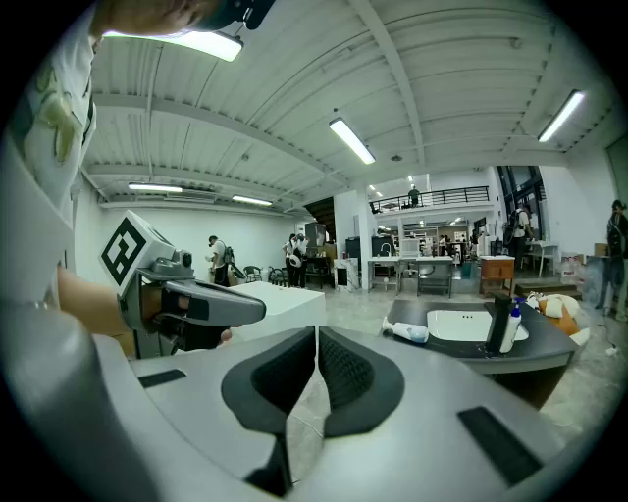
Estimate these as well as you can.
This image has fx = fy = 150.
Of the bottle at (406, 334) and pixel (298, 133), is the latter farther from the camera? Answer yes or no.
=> yes
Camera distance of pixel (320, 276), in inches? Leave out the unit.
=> 176.6
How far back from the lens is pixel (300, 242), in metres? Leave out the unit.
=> 3.961
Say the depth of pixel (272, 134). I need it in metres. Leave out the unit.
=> 2.004
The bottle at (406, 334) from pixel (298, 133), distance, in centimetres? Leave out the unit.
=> 285.8
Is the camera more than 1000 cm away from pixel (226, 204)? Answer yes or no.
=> no
